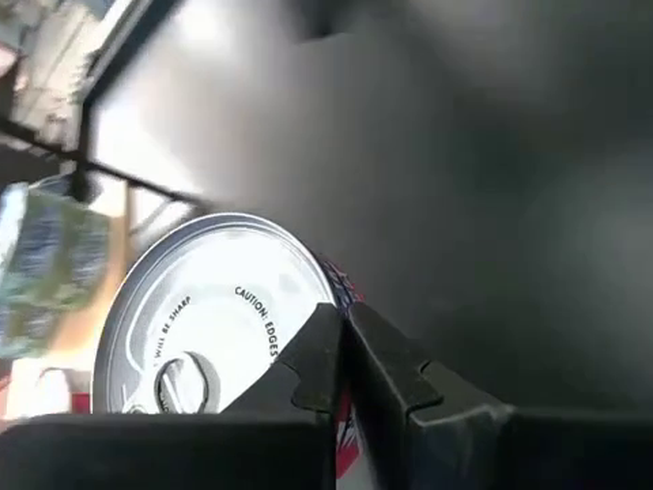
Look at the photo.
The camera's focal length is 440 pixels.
The tin can near 340,289 lies at roughly 12 centimetres from the camera.
The camera is separated from the surface at 354,324 by 9 centimetres.
The distance from the camera to the surface at 42,287 comes out to 30 centimetres.
Behind the surface at 592,48, at a greater camera distance, sits the surface at 4,165, by 285 centimetres.
Along the camera's viewing axis, the surface at 570,72 is 18 centimetres out.
The depth of the surface at 381,23 is 26 centimetres.
